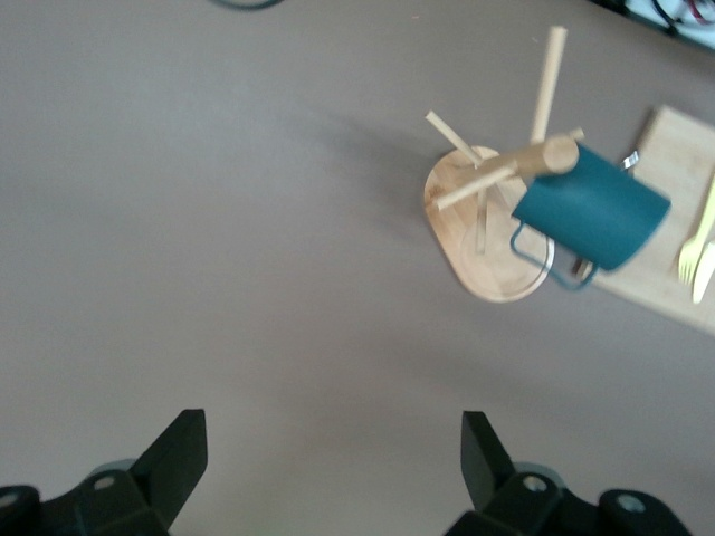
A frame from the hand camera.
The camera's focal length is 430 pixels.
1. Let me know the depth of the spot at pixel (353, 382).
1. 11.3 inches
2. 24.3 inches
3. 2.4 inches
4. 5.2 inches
2
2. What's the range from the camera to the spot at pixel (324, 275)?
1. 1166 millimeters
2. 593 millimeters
2
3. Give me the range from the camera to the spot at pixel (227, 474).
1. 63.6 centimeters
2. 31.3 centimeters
1
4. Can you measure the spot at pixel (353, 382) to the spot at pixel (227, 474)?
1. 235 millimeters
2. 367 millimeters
1
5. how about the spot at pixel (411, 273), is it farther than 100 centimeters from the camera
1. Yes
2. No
2
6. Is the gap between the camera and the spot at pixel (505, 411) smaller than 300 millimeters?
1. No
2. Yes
1
